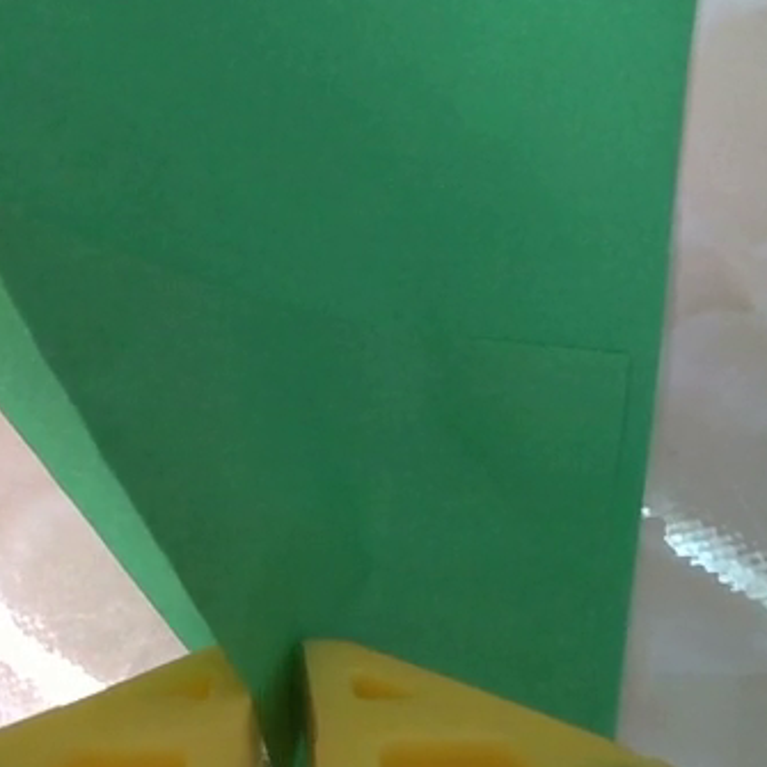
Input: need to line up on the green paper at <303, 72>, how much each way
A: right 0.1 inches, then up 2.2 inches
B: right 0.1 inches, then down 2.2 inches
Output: A
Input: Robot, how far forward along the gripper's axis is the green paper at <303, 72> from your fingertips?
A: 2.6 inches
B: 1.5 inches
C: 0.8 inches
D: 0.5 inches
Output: B
